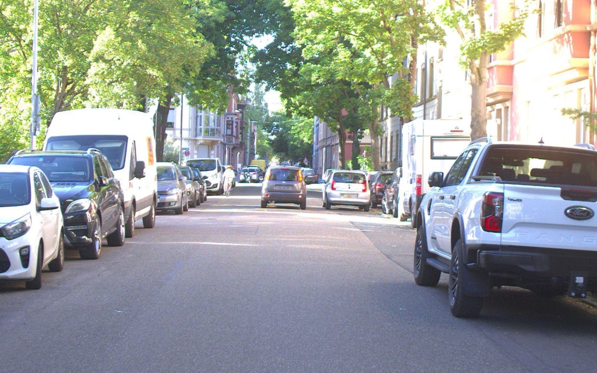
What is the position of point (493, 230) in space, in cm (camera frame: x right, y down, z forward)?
(180, 40, 1110)

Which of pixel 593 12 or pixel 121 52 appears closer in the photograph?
pixel 593 12

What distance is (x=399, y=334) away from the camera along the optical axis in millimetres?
10988

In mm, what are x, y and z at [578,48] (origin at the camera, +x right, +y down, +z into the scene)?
(6977, -3427, 30016)

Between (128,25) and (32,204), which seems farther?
(128,25)

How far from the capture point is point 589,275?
11.2 metres

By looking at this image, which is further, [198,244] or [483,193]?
[198,244]

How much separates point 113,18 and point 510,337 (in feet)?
103

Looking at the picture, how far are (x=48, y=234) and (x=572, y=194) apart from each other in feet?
20.8

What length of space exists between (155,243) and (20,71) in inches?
837

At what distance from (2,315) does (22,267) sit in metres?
2.04

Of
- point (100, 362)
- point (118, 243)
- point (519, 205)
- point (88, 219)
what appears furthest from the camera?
point (118, 243)

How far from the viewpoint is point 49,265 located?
1420cm

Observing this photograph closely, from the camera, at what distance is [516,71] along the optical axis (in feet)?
129

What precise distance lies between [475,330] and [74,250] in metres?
7.37

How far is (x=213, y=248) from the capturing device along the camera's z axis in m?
21.0

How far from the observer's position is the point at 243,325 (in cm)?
1124

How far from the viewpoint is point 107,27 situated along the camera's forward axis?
140 ft

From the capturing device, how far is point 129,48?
38.2 m

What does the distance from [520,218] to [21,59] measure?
108 ft

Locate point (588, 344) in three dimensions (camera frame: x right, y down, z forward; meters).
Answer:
(2.63, 1.42, 10.95)

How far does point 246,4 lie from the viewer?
3022 inches

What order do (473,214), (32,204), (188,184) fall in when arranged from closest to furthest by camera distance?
(473,214) < (32,204) < (188,184)
